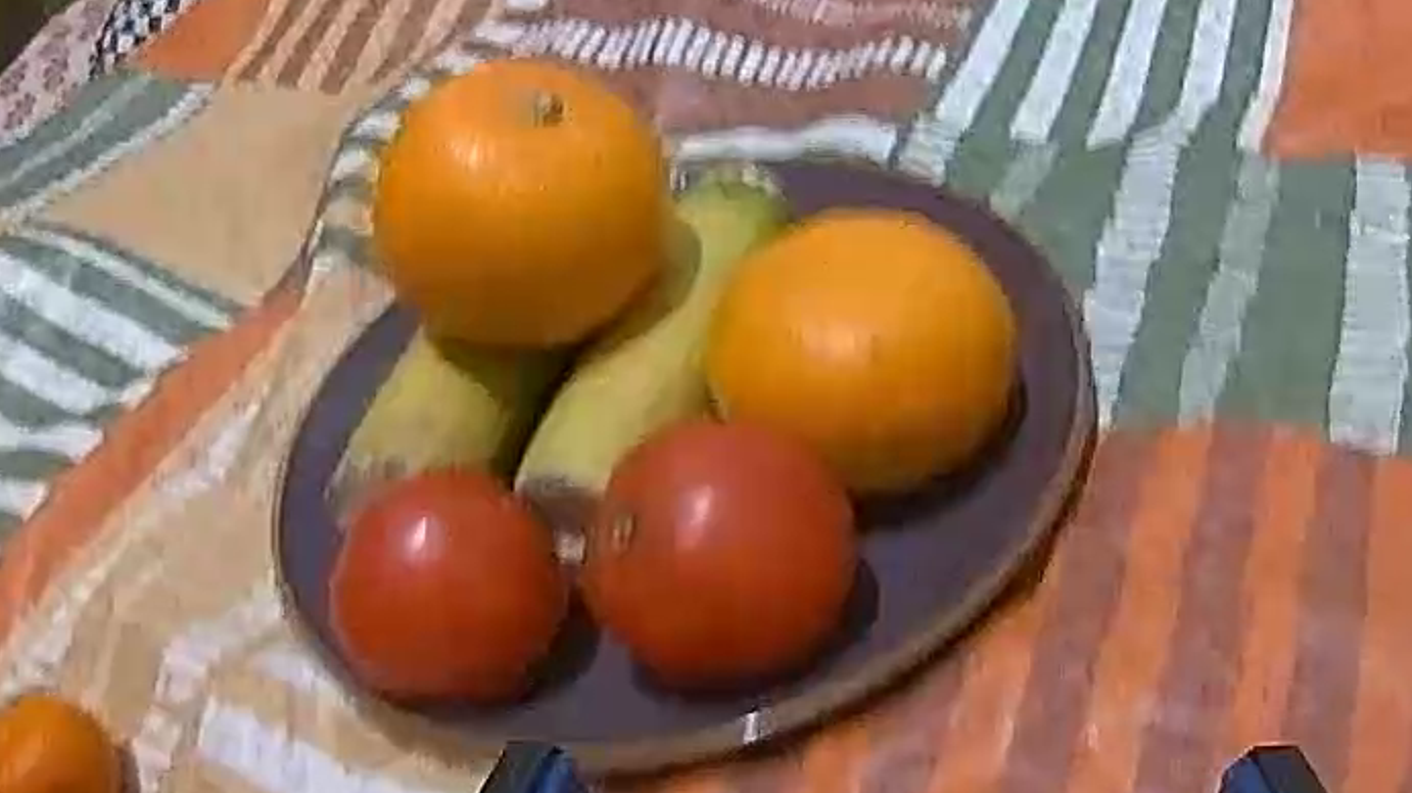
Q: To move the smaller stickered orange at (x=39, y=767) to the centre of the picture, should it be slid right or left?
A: right
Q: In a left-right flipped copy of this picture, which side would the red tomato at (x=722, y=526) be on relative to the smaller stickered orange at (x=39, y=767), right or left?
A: left
